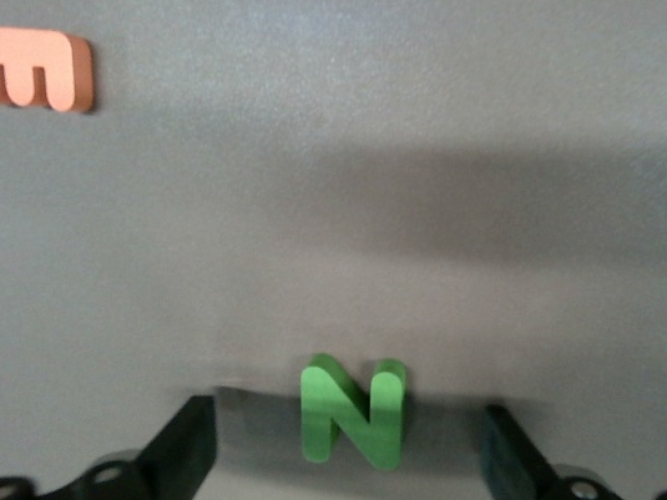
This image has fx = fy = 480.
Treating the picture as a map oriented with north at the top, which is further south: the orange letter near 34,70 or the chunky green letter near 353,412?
the chunky green letter

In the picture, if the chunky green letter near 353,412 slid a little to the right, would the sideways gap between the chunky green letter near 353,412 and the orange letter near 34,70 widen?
yes

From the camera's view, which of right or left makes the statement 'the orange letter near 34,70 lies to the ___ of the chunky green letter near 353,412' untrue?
right

